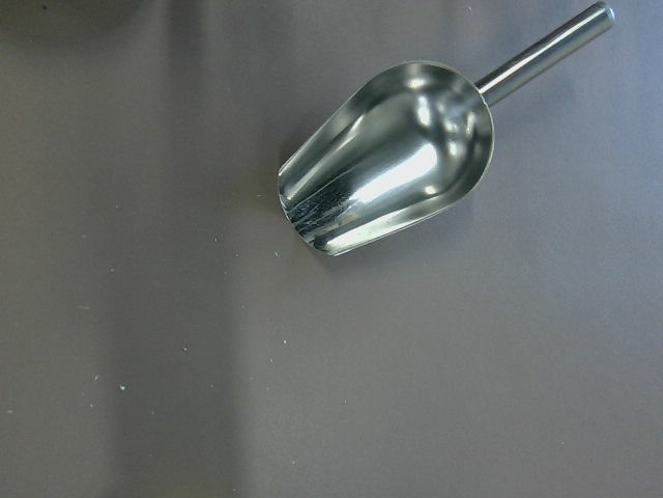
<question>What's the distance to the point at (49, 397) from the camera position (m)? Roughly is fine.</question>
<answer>about 0.34 metres</answer>
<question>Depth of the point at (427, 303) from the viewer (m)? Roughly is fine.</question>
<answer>about 0.35 metres</answer>
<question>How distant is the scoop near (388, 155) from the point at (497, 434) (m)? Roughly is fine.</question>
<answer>about 0.22 metres</answer>
